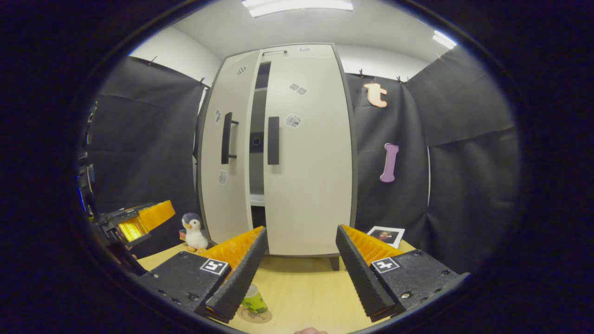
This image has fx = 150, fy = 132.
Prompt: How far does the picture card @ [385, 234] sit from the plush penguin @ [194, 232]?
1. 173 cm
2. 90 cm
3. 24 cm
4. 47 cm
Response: 2

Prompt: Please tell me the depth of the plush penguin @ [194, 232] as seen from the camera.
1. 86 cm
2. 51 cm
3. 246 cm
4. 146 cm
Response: 2

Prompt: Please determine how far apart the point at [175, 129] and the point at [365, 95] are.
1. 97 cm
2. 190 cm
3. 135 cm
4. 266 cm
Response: 3

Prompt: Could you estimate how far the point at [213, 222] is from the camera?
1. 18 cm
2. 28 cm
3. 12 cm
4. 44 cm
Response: 4

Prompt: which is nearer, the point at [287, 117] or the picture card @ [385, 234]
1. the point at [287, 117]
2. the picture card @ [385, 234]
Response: 1

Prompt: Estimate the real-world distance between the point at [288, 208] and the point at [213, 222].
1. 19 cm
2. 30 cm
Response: 2

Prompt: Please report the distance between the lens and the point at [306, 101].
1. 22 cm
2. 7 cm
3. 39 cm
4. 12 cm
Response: 3

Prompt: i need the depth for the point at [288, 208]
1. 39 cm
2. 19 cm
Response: 1

